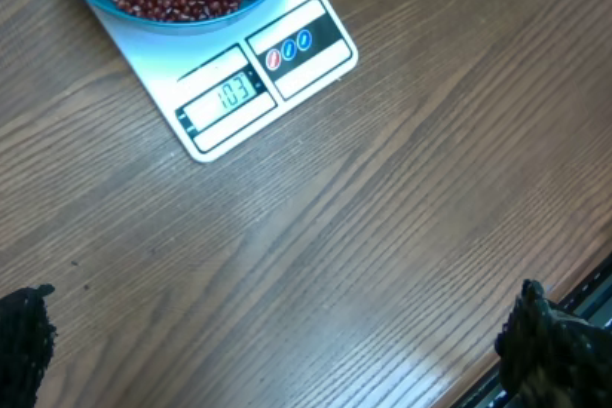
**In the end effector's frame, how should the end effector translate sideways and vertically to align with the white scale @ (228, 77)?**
1.7 inches to the left, 1.5 inches down

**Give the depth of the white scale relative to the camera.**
roughly 14.0 inches

